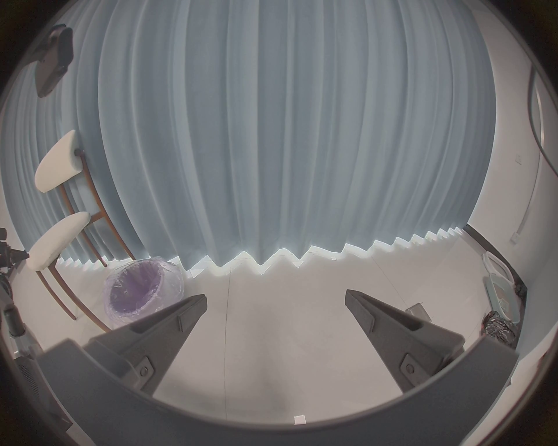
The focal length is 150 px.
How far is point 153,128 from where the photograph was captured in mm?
357

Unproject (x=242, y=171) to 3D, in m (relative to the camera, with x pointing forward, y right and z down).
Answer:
(0.510, -0.128, -0.185)

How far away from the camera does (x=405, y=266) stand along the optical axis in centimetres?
68.7

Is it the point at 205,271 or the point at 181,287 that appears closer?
the point at 181,287

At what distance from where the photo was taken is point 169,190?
0.492 meters

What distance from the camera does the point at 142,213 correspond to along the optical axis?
21.09 inches

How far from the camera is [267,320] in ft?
1.684

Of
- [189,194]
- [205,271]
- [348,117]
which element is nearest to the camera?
[348,117]

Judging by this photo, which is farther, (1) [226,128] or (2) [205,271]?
(2) [205,271]

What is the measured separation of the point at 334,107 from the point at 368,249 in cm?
72.6

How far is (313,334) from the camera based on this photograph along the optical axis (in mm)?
460

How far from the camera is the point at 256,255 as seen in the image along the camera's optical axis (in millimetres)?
688

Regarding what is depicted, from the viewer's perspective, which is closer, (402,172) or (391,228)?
(402,172)

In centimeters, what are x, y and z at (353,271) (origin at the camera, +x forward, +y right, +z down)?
(69.0, 37.4, 23.6)

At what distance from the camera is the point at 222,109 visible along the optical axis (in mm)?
404

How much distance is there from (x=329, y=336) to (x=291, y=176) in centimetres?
61.6

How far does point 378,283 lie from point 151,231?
1125 millimetres

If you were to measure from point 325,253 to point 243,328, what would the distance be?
54.4cm

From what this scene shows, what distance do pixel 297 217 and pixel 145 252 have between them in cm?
86.6

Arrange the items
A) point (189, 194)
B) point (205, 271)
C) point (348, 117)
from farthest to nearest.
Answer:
point (205, 271) → point (189, 194) → point (348, 117)

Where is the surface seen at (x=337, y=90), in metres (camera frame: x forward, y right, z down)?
(0.356, 0.186, -0.418)

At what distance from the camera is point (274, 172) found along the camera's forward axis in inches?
21.73

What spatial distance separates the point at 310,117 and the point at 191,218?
0.615 metres
